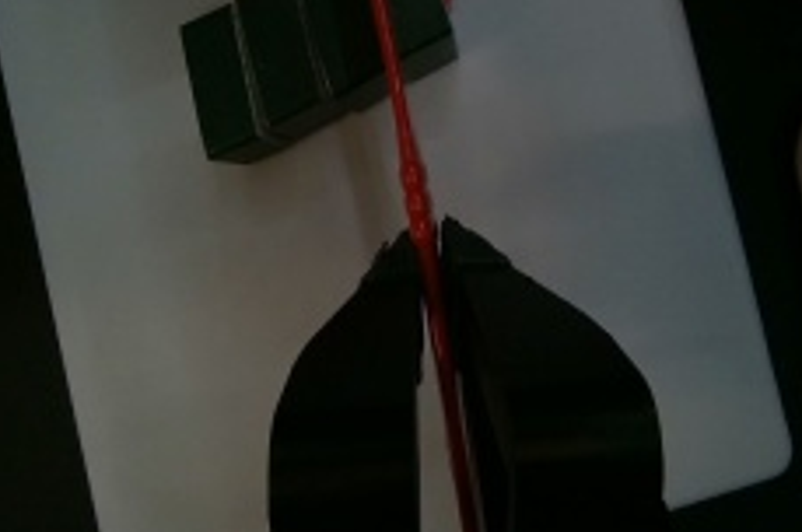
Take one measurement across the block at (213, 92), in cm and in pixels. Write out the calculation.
True size: about 1.9 cm
Edges: (195, 99), (247, 81)
Apparent size = sqrt((247 - 195)^2 + (99 - 81)^2) = 55 px
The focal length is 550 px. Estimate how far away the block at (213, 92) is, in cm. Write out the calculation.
Depth = focal length * true size / apparent size = 550 * 1.9 / 55 = 19.0 cm
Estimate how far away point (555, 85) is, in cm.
20.5
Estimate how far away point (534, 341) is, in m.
0.085
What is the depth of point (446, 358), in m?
0.116
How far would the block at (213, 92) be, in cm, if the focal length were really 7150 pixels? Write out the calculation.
Depth = focal length * true size / apparent size = 7150 * 1.9 / 55 = 247.0 cm
